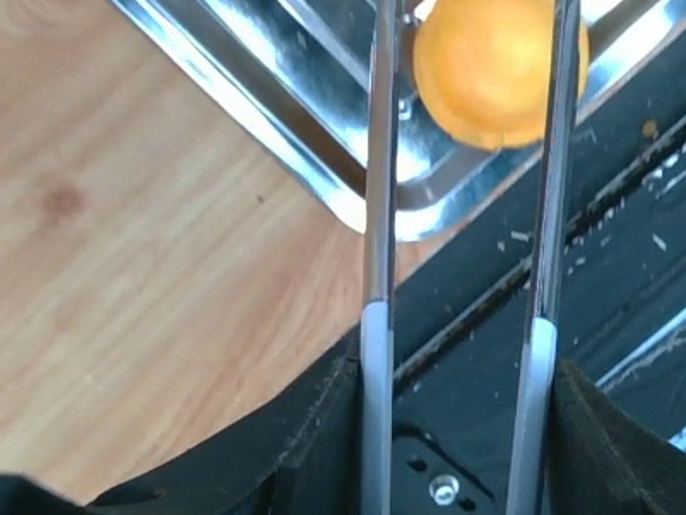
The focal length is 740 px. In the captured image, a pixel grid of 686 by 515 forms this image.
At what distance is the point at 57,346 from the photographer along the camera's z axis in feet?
1.041

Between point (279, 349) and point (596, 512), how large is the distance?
247mm

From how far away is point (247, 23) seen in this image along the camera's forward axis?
0.894 ft

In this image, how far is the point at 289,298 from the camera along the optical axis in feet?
1.029

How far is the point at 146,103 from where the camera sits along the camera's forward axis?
0.929 feet

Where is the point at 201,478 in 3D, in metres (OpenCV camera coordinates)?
(-0.015, 0.024, 0.081)

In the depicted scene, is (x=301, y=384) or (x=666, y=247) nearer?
(x=301, y=384)

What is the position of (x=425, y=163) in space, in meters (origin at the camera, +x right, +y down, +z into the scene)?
(0.033, -0.037, 0.293)

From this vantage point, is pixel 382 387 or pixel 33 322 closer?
pixel 382 387

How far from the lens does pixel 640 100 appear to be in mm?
306

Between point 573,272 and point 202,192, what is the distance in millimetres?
158

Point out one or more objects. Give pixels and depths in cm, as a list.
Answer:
- orange donut (495, 57): 25.0 cm
- tray (252, 112): 27.7 cm

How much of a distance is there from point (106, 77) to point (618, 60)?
7.42 inches

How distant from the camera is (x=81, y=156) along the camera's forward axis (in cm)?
29.0

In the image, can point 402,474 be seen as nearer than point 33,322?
No

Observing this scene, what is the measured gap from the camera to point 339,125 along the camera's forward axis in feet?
0.942

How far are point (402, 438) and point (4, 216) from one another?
185mm

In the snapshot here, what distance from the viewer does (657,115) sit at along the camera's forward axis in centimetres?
30.9
